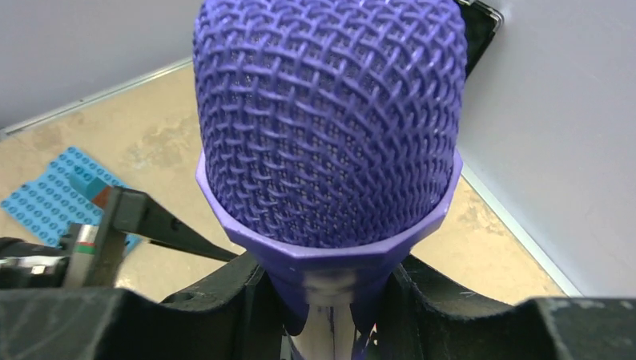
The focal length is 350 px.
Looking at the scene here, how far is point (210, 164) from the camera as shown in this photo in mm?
73

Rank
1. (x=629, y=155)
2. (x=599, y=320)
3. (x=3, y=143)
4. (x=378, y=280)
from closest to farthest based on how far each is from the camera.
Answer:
(x=599, y=320) → (x=378, y=280) → (x=629, y=155) → (x=3, y=143)

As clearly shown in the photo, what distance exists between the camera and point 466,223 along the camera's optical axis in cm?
55.5

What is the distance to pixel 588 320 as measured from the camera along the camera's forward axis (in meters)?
0.031

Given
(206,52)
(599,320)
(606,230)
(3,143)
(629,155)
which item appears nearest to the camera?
(599,320)

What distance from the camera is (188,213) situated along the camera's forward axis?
0.541 meters

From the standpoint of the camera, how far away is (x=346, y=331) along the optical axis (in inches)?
3.95

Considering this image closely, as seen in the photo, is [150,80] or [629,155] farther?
[150,80]

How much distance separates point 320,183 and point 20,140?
71.5 centimetres

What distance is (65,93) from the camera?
63.6 centimetres

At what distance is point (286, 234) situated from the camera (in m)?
0.068

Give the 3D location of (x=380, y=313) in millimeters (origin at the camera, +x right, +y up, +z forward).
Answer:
(19, -40, 103)

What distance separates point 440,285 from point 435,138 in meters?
0.038

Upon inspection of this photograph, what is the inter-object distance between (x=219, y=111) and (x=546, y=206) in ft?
1.887

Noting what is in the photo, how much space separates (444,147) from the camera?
0.069 m

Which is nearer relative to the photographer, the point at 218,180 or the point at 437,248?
the point at 218,180

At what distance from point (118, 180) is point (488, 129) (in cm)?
58.6

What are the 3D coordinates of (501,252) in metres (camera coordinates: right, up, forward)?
(0.292, -0.115, 0.536)

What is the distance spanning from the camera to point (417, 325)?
0.224 feet

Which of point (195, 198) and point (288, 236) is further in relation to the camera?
point (195, 198)

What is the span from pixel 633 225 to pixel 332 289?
51.0 centimetres

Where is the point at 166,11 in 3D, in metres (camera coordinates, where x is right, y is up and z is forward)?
(-0.265, 0.294, 0.623)

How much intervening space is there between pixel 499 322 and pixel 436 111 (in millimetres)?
38
